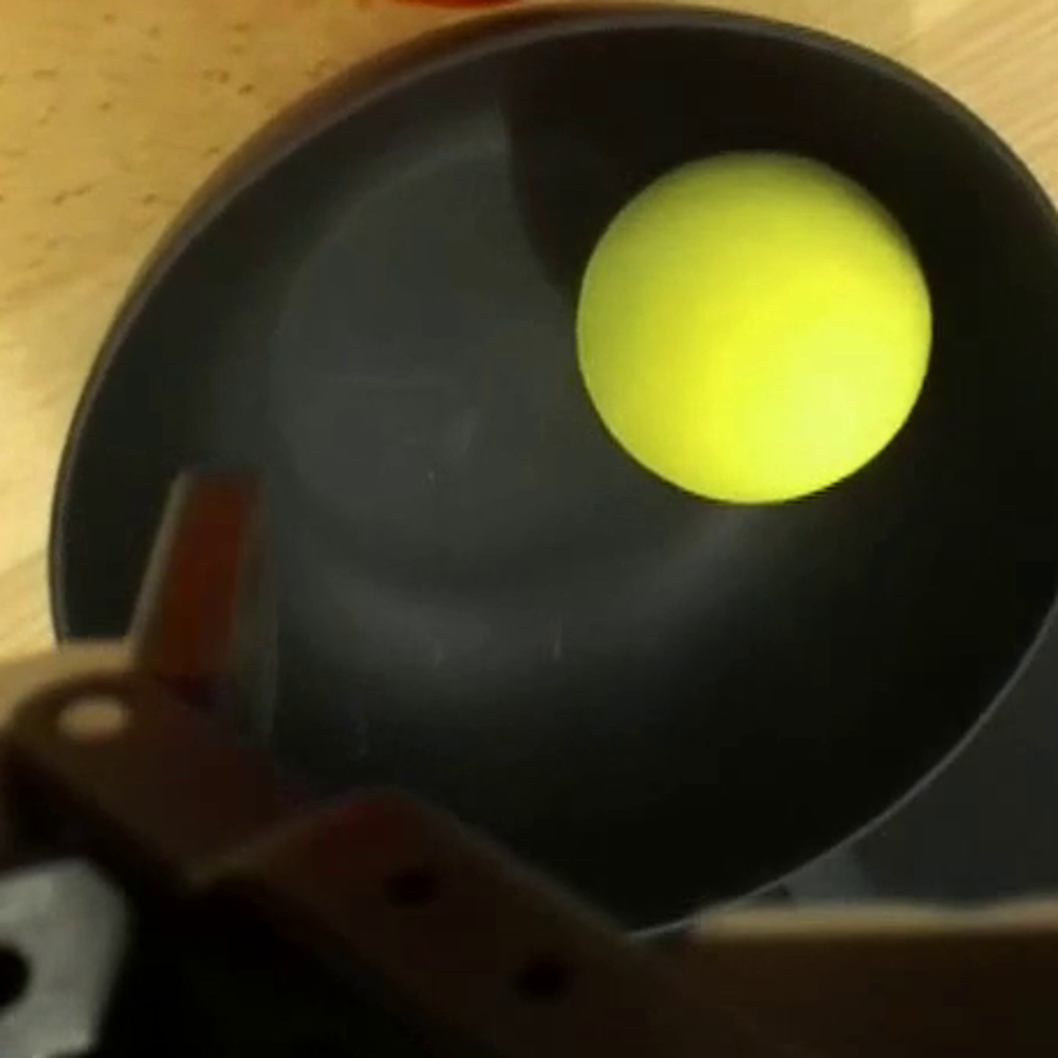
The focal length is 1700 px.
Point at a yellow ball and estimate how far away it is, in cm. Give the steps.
Position in the image: (748, 291)
Endpoints: (578, 328), (929, 328)
Span in the image = 929 − 578 = 351 px
Physical span ≈ 5.6 cm
Depth = focal length × physical span / span in the image = 1700 × 5.6 / 351 = 27.1 cm
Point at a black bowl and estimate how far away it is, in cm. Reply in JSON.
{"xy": [667, 674], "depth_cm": 34.2}
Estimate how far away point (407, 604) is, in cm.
33.6
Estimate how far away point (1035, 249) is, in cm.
26.3
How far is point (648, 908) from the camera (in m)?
0.317
